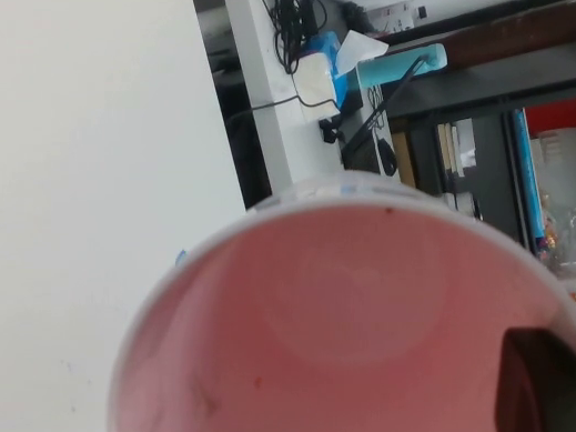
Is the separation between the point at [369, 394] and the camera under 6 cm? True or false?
False.
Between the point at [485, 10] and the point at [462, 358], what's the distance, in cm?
260.2 cm.
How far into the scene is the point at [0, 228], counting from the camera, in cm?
38.1 cm.
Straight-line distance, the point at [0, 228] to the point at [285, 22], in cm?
77.0 cm.
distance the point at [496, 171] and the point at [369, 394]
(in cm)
247.1 cm.
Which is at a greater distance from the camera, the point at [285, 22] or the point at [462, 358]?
The point at [285, 22].
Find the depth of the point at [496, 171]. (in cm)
249.5 cm.
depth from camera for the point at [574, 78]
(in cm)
252.4 cm.
